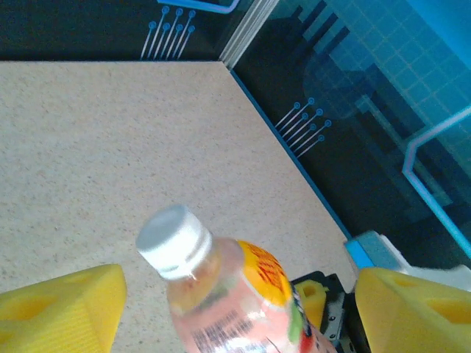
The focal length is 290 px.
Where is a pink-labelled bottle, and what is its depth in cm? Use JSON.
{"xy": [232, 304], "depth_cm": 13.1}
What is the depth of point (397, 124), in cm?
62.2
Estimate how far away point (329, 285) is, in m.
0.23
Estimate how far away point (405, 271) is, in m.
0.16
